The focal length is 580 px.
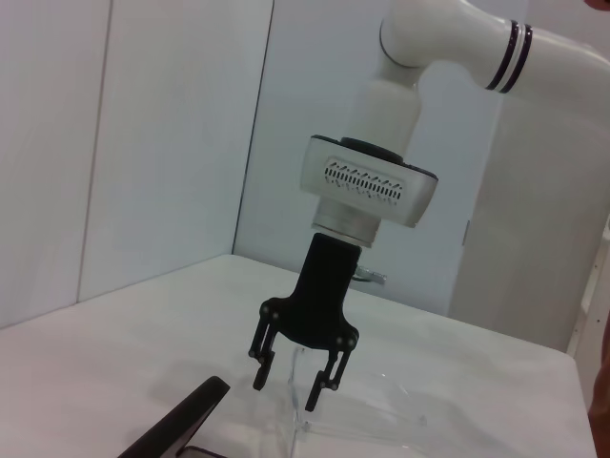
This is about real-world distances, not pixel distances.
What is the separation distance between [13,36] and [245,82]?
18.56 inches

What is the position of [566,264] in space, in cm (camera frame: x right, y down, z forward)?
(83.1, 10.2, 181.7)

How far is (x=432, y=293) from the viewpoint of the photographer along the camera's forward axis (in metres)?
0.97

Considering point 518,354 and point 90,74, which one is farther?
point 518,354

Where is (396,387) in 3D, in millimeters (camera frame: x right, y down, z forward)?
(108, 173, 646)

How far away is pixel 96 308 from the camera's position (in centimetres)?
70.0

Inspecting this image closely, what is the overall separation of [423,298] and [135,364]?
54.1cm

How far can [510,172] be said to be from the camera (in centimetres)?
181.4

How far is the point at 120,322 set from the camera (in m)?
0.67

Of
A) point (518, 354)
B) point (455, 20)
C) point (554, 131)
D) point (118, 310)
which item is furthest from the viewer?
point (554, 131)

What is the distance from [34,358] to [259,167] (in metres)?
0.56

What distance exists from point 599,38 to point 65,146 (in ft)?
5.63

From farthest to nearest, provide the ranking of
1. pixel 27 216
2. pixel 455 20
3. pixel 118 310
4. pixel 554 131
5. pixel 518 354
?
pixel 554 131, pixel 518 354, pixel 118 310, pixel 27 216, pixel 455 20

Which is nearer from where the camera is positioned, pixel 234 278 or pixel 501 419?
pixel 501 419

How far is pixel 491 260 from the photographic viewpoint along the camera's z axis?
1859mm

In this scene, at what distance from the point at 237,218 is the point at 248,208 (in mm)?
29

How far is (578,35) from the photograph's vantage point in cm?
179.9

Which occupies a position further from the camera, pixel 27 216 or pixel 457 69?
pixel 457 69

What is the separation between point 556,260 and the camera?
5.975 feet

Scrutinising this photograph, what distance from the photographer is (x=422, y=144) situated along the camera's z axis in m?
0.95

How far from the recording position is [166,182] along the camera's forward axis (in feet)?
2.67

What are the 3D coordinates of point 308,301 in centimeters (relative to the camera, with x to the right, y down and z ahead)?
(0.8, 5.7, 47.8)

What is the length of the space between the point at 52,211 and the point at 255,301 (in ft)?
1.03
